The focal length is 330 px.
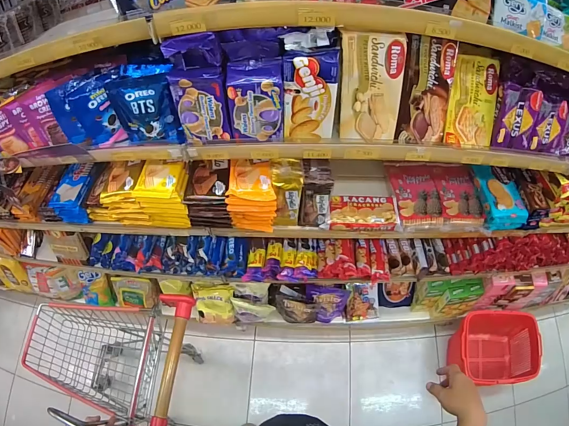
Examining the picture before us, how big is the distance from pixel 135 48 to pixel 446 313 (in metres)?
1.258

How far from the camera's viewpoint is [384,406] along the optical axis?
104.3cm

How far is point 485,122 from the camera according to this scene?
530 mm

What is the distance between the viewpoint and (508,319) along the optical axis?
1.051 m

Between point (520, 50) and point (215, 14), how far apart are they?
1.554ft

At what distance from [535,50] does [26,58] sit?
84.9cm

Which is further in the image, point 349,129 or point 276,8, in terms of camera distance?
point 349,129

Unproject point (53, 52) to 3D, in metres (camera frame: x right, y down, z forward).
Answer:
(-0.370, -0.265, 0.390)

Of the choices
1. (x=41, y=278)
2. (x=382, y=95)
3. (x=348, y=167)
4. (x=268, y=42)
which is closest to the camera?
(x=268, y=42)

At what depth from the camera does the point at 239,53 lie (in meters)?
0.450

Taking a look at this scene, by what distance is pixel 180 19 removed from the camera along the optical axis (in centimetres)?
38.5

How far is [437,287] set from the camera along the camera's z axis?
102.1 cm

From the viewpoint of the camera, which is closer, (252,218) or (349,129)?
(349,129)

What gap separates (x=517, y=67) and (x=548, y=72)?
0.317 ft

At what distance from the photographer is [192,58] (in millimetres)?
453

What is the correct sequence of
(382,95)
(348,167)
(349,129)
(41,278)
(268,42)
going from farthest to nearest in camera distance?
(41,278) → (348,167) → (349,129) → (382,95) → (268,42)

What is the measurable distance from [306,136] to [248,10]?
23.8cm

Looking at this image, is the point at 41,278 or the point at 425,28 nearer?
the point at 425,28

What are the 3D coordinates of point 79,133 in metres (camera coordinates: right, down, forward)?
(-0.403, -0.159, 0.547)

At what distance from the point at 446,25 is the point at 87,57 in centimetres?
70.4

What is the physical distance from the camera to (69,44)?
383 mm

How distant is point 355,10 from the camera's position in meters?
0.378

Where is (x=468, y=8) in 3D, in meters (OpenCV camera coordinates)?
(0.274, -0.290, 0.353)
